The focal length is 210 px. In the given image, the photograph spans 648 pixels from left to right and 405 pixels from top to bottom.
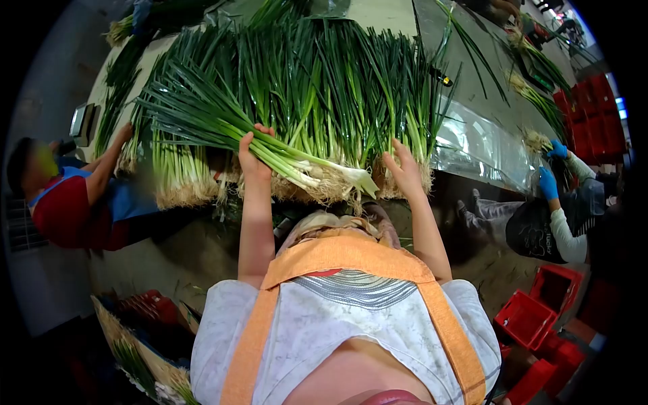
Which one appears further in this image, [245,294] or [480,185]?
[480,185]

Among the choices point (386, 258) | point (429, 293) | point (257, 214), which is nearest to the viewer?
point (429, 293)

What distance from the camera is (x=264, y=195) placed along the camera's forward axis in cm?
40.7

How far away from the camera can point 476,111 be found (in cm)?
60.1

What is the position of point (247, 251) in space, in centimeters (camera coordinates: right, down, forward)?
(-13.7, 9.7, 37.8)

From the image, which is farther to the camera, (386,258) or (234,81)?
(234,81)

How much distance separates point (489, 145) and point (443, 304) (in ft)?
2.358

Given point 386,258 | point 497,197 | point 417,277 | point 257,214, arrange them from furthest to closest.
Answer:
point 497,197
point 257,214
point 386,258
point 417,277

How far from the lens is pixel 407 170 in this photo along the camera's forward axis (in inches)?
16.22

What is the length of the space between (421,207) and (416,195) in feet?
0.092

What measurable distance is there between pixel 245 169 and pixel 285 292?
0.259 meters

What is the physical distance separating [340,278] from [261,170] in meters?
0.261

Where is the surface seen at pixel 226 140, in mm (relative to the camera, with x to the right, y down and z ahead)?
(-191, -124, 387)

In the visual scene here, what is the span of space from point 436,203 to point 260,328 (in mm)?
1578

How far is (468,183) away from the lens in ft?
4.277

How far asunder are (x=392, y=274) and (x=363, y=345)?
0.314 feet

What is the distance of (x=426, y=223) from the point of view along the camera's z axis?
15.66 inches

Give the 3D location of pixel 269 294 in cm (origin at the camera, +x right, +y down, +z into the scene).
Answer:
(-6.2, 11.9, 24.1)

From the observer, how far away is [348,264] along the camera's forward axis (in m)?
0.252

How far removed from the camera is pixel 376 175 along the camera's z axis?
590mm

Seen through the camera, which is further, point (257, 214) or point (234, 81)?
point (234, 81)

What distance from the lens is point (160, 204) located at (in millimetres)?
551

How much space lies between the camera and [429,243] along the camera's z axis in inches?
15.29
